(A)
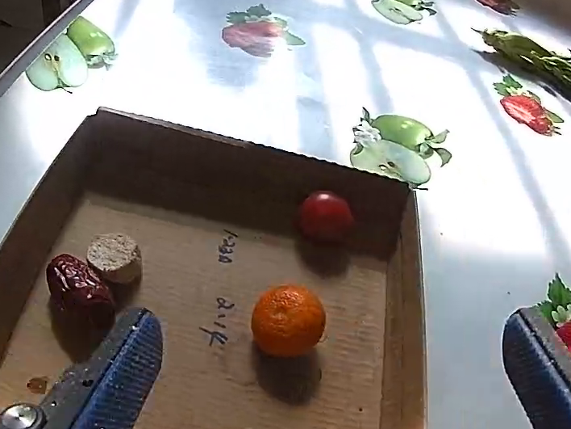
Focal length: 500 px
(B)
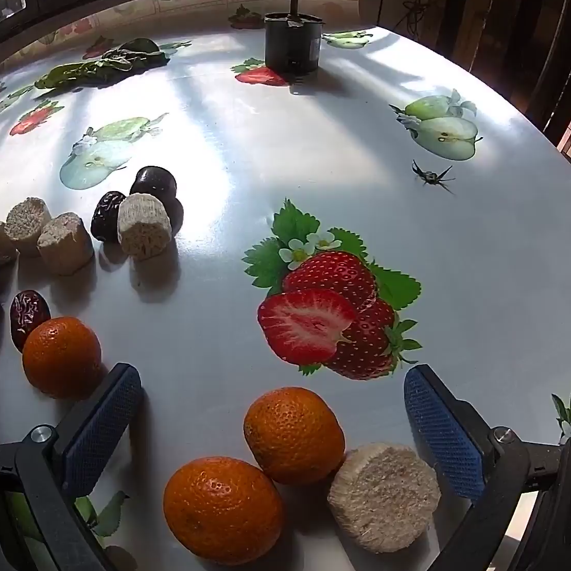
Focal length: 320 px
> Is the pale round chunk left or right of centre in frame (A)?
left
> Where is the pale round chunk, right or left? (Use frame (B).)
right
